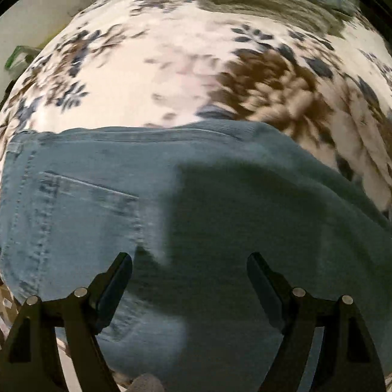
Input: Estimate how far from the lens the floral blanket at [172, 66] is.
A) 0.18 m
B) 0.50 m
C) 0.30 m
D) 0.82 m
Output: A
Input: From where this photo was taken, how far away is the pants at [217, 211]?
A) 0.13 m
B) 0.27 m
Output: A
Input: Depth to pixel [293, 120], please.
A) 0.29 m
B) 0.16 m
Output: B
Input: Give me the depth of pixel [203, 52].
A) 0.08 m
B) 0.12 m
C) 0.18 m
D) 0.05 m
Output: C
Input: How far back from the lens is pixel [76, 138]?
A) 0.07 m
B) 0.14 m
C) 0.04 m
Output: B
